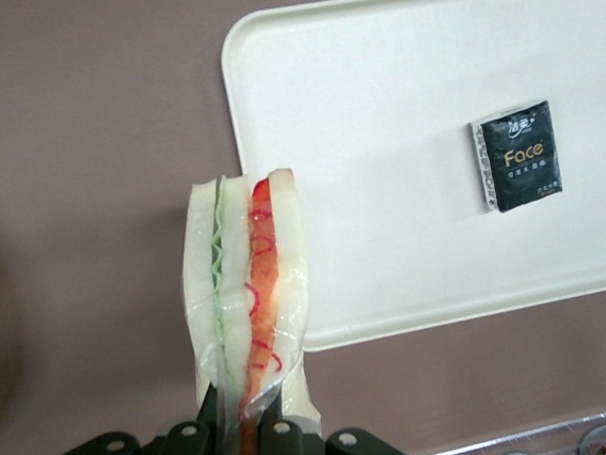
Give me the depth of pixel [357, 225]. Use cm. The camera is 34.2 cm from pixel [357, 225].
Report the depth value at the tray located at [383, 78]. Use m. 0.320 m from the camera.
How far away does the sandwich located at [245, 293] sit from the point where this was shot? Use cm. Around 14.2 cm.
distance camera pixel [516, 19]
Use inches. Somewhere near 12.7 in.
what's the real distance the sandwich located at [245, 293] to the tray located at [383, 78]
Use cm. ~23.9 cm
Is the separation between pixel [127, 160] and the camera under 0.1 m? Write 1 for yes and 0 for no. 0
